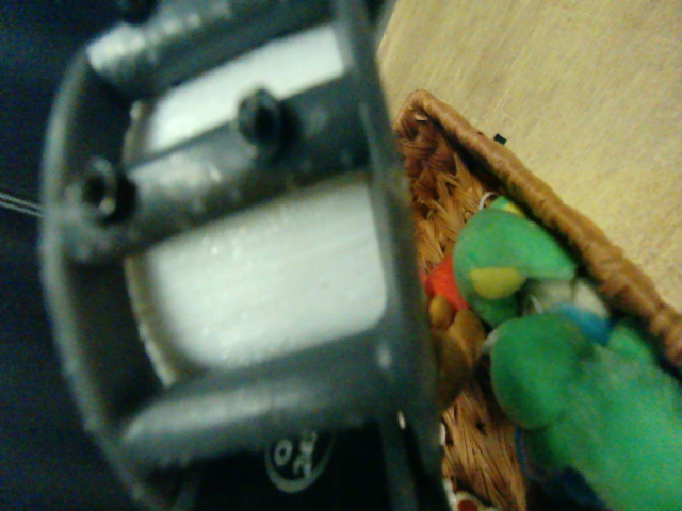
Is it the spot at column 555, row 63 or the spot at column 585, row 155 that's closer to the camera?
=> spot at column 585, row 155
So how far is the spot at column 585, row 155 from the spot at column 623, row 136? Give it in millimetres.
=> 22
The spot at column 623, row 136 is how far from the camera? Give it in millimetres.
=> 165
What's the range from the camera to the spot at column 639, row 136? Give it in millimetres.
=> 157
How far off is the spot at column 443, row 233 from the spot at column 517, row 38? Give it in millimetres.
=> 173
